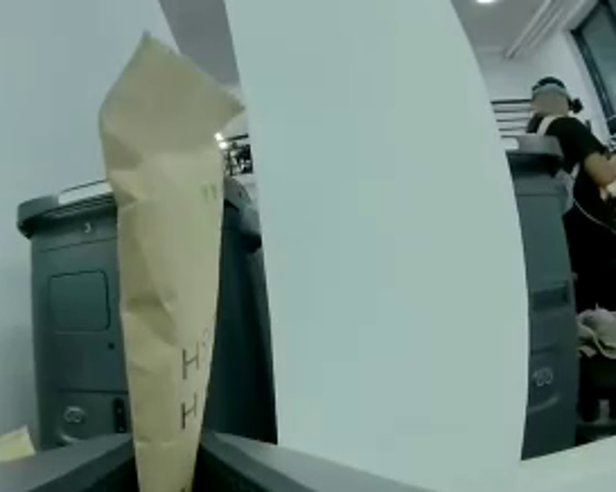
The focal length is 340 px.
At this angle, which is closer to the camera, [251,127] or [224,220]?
[251,127]

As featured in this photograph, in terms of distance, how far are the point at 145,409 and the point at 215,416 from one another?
59.2 cm

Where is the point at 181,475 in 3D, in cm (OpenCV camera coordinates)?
(-3.1, 6.4, 7.9)

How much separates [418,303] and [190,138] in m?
0.234

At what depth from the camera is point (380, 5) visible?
28.9cm

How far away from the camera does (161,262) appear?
69mm

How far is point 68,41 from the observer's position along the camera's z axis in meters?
1.041

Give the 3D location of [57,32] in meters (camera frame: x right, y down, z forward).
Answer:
(-0.901, -0.879, 0.967)

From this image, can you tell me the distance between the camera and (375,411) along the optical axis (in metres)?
0.262

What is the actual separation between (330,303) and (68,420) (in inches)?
25.96

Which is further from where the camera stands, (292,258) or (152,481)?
(292,258)

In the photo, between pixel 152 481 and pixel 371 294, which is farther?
pixel 371 294

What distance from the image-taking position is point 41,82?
86.3 centimetres

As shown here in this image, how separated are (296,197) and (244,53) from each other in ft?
0.468

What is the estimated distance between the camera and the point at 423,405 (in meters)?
0.263

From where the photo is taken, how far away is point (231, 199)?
665mm

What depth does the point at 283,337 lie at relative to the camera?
0.266 m

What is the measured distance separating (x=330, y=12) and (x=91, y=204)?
1.704 ft

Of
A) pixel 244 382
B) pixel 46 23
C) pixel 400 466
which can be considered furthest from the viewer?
pixel 46 23

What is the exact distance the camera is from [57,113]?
37.24 inches

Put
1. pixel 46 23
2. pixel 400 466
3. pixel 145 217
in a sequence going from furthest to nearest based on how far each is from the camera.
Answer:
pixel 46 23 > pixel 400 466 > pixel 145 217

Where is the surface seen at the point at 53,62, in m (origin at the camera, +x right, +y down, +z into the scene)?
(-0.879, -0.718, 0.933)

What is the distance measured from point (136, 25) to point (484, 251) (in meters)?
2.420
